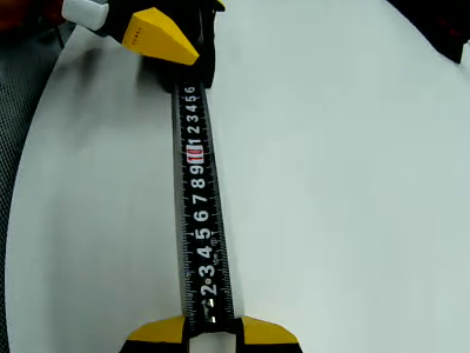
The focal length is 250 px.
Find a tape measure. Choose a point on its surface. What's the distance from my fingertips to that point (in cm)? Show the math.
Where the fingertips would meet: pixel (218, 307), depth ≈ 12.5 cm
Tape measure: pixel (206, 281), depth ≈ 11.5 cm
Ahead = object depth − fingertip depth = 11.5 − 12.5 = -1.0 cm
Right of the fingertips ≈ -0.7 cm
Down from the fingertips ≈ -1.9 cm
Straight-line distance = √(ahead² + right² + down²) = √((-1.0)² + (-0.7)² + (-1.9)²) = 2.3 cm
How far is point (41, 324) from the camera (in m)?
0.124
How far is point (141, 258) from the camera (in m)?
0.141
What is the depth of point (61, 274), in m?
0.138
